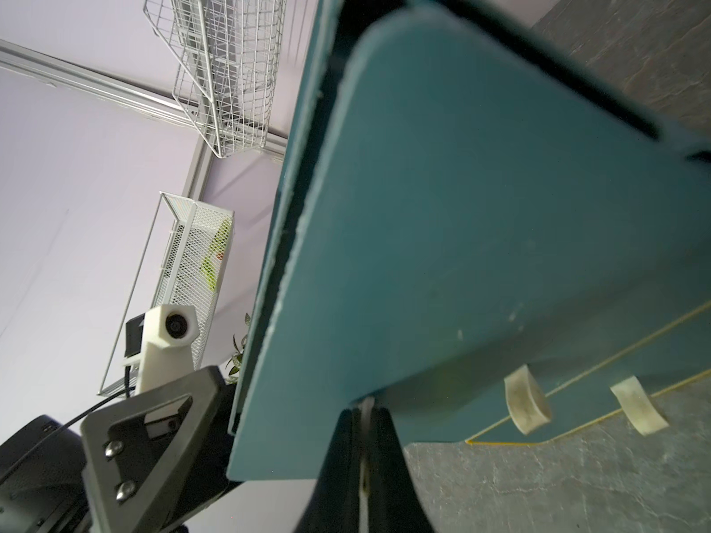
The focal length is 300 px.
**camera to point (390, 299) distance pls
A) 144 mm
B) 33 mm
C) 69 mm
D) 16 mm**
C) 69 mm

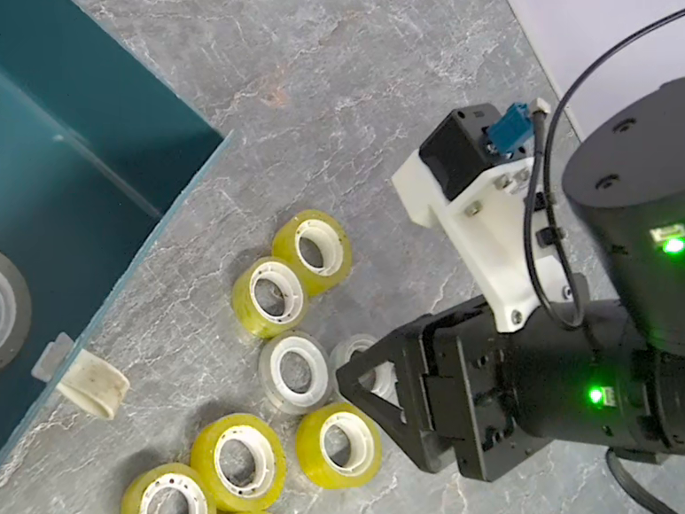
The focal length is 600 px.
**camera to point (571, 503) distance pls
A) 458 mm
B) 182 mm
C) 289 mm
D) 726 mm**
A) 458 mm

